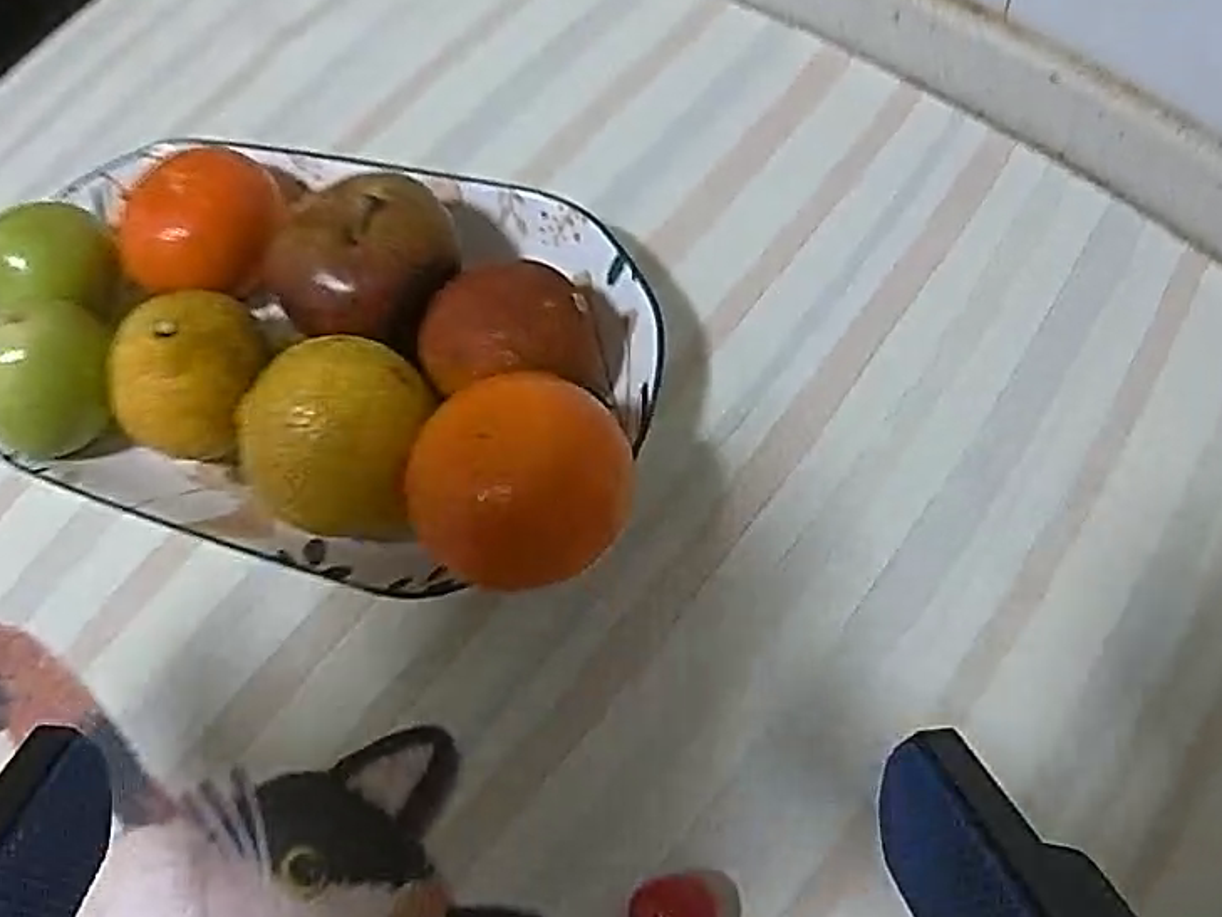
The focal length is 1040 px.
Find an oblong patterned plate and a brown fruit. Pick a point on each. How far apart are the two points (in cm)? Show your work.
Oblong patterned plate: pixel (502, 218), depth ≈ 37.4 cm
Brown fruit: pixel (512, 317), depth ≈ 31.0 cm
Offset across the image ≈ 4.5 cm
Depth offset = 37.4 - 31.0 = 6.4 cm
Total distance = sqrt(offset across the image^2 + depth offset^2) = sqrt(4.5^2 + 6.4^2) = 7.8 cm
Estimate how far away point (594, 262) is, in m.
0.36
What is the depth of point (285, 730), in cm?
32.6
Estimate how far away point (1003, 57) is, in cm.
35.4
